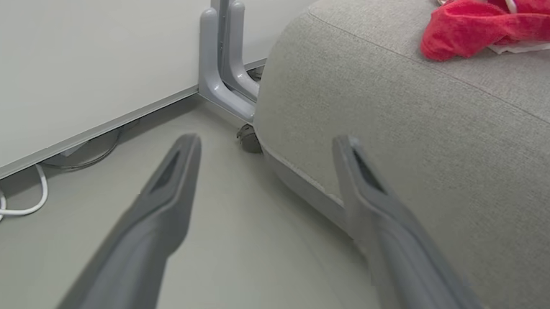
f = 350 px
- Which is closest to the camera between the surface at (332, 118) and the surface at (195, 261)? Return JSON.
- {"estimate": "surface at (332, 118)"}
